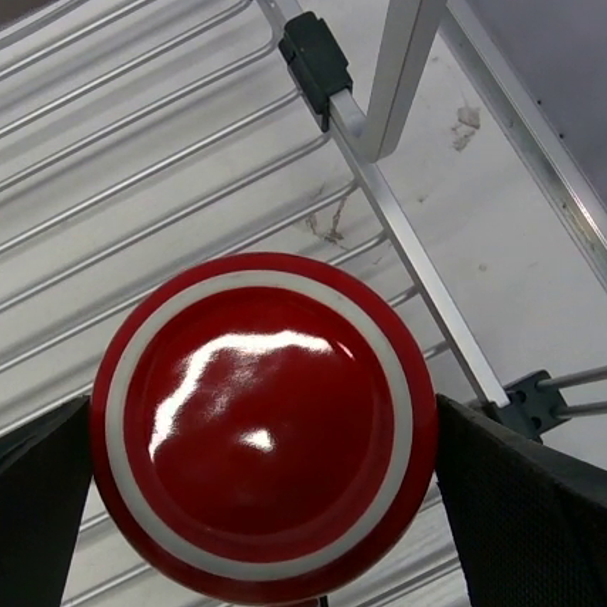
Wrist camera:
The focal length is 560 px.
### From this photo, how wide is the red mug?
7.9 centimetres

